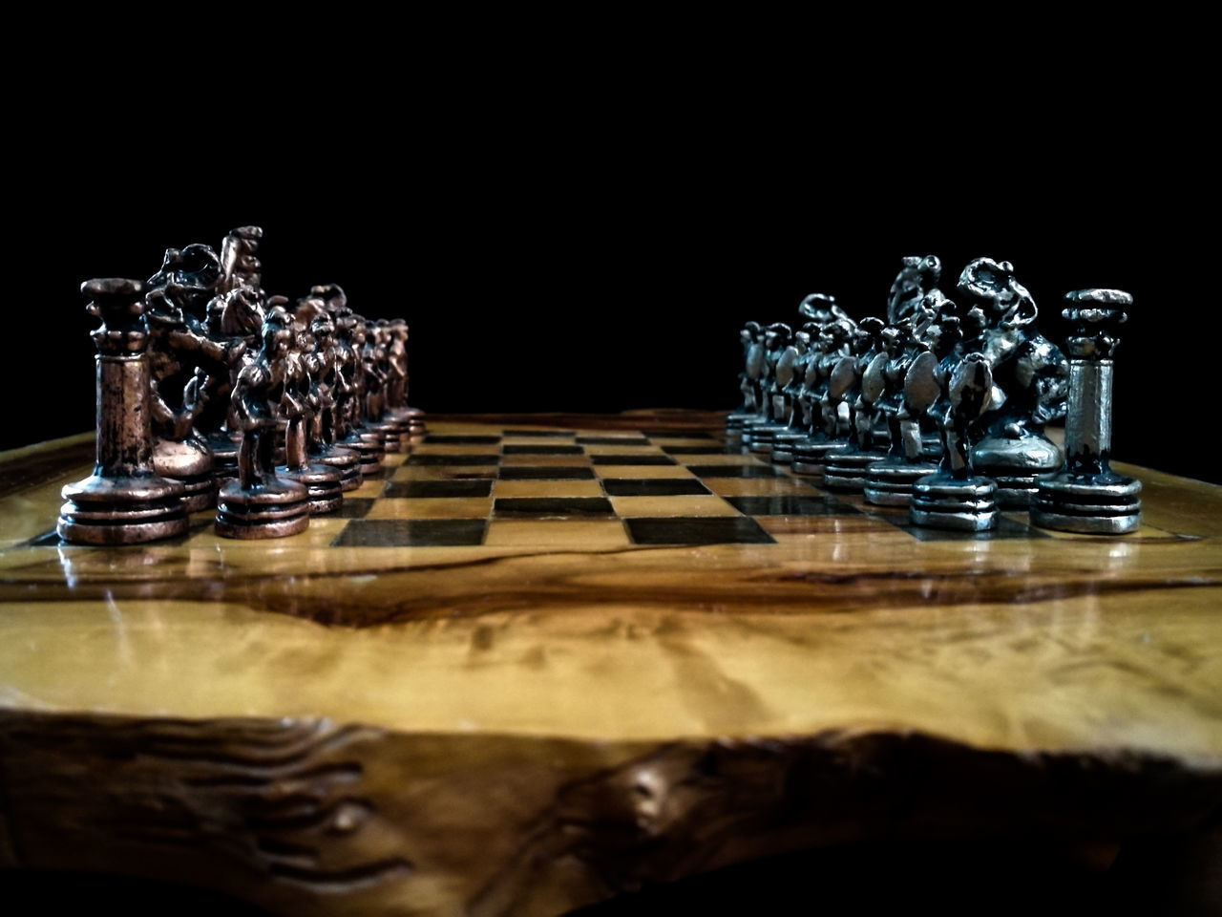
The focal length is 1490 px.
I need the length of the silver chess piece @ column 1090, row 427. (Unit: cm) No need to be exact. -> It's about 5 cm long.
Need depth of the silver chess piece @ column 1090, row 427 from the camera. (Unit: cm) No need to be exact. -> 33 cm, roughly.
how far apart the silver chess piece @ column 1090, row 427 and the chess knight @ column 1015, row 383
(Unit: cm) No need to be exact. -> roughly 4 cm
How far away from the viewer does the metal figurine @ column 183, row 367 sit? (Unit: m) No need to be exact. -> The depth is 0.36 m.
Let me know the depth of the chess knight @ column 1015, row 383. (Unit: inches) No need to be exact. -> About 14 in from the camera.
